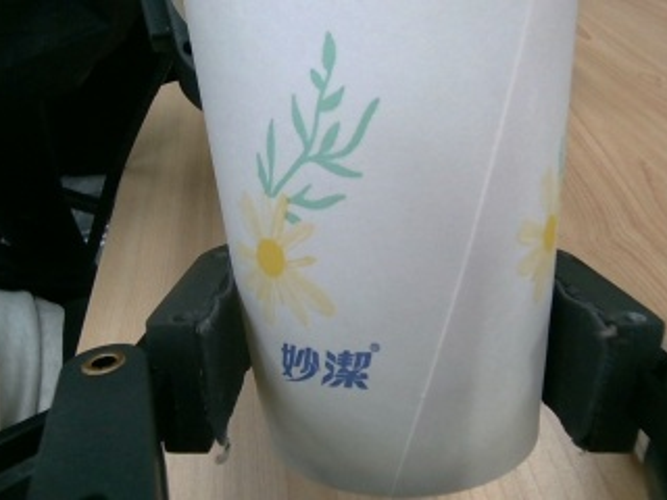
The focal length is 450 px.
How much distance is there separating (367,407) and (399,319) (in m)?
0.02

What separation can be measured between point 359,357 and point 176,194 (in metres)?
0.30

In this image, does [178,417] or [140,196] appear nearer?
[178,417]

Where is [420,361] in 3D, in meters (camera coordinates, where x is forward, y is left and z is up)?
(0.067, -0.013, -0.017)

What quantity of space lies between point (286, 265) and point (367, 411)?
0.03m

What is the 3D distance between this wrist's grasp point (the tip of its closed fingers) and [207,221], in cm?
22.5

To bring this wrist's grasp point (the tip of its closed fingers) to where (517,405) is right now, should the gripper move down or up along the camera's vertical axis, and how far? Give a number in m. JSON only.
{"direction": "down", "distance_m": 0.019}

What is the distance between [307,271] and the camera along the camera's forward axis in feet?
0.22

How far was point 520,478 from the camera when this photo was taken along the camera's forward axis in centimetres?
17.4

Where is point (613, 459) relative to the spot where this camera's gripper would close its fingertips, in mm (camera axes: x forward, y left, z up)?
(59, -97, -75)

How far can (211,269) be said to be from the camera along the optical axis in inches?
3.38

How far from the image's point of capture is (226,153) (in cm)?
6.8

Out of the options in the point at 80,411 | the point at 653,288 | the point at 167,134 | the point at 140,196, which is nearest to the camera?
the point at 80,411

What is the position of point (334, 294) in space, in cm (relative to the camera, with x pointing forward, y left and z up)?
(6.6, 0.0, -0.6)

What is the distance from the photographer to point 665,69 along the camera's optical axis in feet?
1.06

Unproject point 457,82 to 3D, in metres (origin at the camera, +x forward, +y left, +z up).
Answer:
(0.055, -0.015, 0.020)

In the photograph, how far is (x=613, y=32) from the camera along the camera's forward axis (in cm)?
36.9

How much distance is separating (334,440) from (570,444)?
147mm

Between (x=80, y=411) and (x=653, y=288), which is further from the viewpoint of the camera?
(x=653, y=288)

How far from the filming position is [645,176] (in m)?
0.26

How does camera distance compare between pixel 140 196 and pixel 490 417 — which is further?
pixel 140 196

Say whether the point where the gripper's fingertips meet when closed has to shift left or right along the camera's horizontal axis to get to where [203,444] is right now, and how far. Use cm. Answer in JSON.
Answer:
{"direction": "left", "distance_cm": 3.2}

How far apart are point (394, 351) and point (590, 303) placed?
1.32 inches

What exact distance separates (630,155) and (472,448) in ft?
0.90

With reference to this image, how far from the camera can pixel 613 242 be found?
235 mm

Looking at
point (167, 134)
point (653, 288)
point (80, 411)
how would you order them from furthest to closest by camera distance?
point (167, 134), point (653, 288), point (80, 411)

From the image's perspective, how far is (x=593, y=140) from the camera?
290 mm
